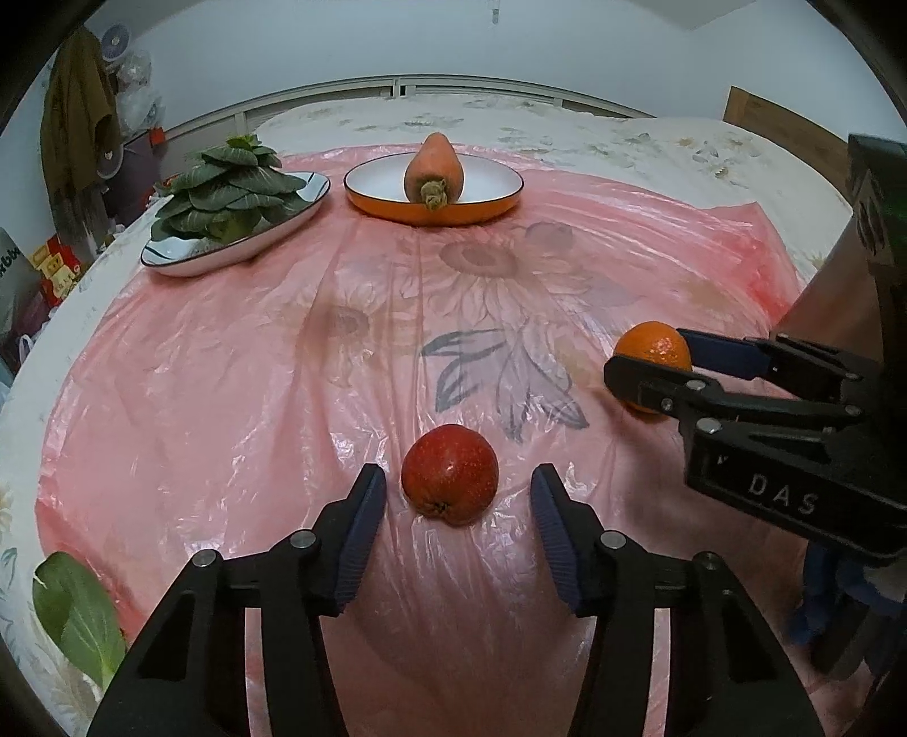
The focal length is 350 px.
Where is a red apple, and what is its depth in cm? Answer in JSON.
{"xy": [449, 482], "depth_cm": 10.5}
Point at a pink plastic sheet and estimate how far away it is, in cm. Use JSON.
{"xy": [227, 386], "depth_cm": 13.4}
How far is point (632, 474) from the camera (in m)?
0.131
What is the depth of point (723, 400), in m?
0.085
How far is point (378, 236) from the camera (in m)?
0.230
